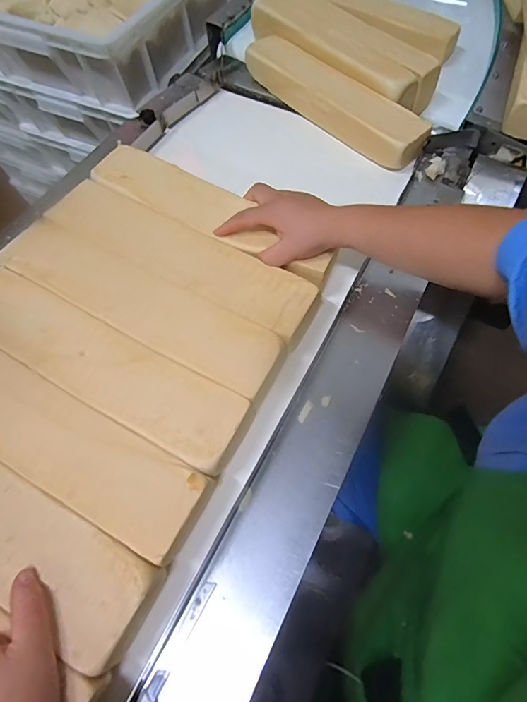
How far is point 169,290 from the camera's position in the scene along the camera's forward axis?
47.7 centimetres

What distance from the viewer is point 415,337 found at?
609 mm

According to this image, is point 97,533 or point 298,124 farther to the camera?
point 298,124

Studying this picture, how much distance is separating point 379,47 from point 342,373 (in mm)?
549

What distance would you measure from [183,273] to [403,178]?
0.364 m

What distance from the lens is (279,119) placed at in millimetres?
687

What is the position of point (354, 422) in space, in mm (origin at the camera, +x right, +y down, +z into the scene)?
(99, 72, 454)

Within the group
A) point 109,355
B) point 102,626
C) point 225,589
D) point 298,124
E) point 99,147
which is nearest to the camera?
point 102,626

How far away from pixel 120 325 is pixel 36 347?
0.283 feet

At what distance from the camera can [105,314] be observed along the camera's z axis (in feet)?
1.555

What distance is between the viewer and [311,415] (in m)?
0.458

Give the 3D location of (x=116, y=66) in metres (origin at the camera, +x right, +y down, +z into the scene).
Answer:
(-0.256, -0.501, 0.701)

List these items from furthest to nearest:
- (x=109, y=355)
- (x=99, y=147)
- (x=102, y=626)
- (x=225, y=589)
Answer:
1. (x=99, y=147)
2. (x=109, y=355)
3. (x=225, y=589)
4. (x=102, y=626)

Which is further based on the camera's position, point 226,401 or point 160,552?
point 226,401

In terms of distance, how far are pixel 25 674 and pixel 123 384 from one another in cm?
21.5

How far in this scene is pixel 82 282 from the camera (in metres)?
0.492

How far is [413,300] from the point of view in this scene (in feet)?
1.666

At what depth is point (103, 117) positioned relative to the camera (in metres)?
0.822

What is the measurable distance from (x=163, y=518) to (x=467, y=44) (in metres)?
1.154

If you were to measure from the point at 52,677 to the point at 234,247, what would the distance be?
394mm

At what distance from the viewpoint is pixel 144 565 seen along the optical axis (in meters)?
0.381

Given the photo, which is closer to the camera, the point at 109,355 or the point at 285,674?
the point at 109,355

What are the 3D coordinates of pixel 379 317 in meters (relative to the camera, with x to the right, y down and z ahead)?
(0.145, -0.044, 0.502)
